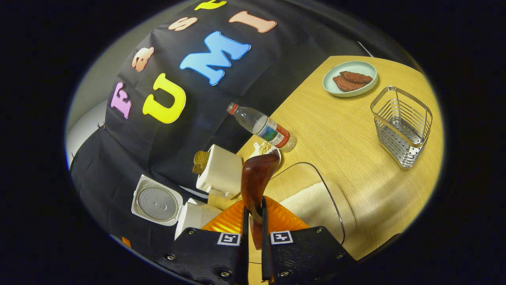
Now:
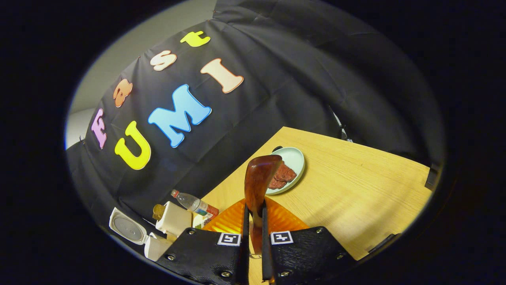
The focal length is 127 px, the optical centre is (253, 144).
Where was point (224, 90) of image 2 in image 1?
[260, 31]
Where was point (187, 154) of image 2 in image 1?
[230, 89]
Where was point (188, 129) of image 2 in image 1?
[228, 64]
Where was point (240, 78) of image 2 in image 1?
[273, 22]
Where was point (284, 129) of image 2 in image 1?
[333, 57]
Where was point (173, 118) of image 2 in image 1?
[209, 58]
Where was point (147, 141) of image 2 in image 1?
[181, 87]
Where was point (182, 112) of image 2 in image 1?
[218, 51]
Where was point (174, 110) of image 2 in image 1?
[209, 51]
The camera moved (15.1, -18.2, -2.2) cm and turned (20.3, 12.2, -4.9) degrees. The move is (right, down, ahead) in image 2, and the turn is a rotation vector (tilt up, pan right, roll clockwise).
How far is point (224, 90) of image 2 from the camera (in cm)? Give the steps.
Match in image 1: (260, 31)
Lens distortion: too large to triangulate
Depth: about 67.6 cm
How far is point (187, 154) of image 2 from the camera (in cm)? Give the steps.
Match in image 1: (230, 89)
Lens distortion: too large to triangulate
Depth: about 69.8 cm
